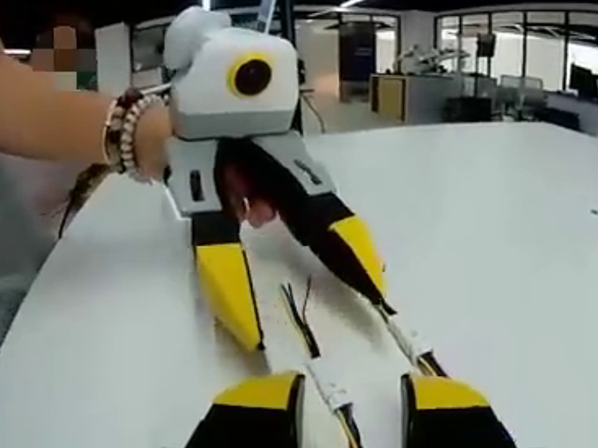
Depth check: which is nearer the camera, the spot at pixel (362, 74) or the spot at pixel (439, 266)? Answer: the spot at pixel (439, 266)
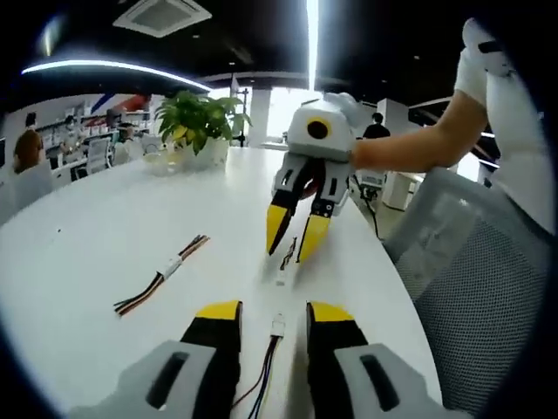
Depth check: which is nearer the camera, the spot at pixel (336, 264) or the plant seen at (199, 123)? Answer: the spot at pixel (336, 264)
